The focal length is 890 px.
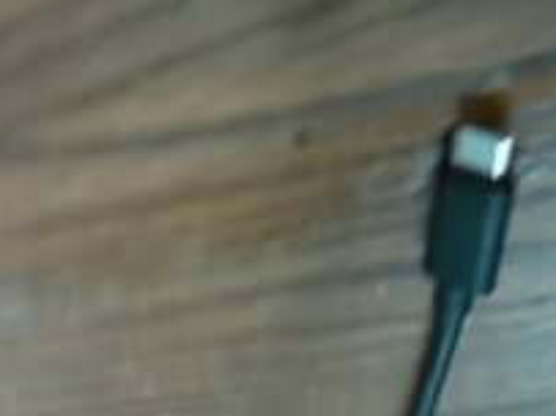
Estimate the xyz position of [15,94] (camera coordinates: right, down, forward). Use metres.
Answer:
(-0.040, -0.018, 0.150)

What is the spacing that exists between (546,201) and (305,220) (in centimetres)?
3.9

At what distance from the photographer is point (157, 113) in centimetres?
14.4

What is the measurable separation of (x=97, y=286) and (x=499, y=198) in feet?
0.25

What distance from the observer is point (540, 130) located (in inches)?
4.96

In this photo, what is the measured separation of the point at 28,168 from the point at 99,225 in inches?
0.57

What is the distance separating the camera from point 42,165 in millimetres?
156

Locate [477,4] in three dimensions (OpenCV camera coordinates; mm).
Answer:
(27, -28, 119)

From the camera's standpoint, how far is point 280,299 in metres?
0.16

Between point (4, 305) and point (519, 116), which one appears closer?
point (519, 116)

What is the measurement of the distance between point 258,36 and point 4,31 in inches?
1.56

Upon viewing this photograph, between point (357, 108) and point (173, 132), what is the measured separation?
0.03 m

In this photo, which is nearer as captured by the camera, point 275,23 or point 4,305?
point 275,23

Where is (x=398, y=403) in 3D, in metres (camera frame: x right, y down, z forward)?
(0.022, 0.036, 0.163)

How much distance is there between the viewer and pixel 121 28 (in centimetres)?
13.8

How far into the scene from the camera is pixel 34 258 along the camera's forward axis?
168mm

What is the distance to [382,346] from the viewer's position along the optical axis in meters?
0.16

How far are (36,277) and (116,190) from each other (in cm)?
2.7

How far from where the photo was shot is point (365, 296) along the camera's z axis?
0.15m

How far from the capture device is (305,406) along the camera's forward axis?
6.67 inches
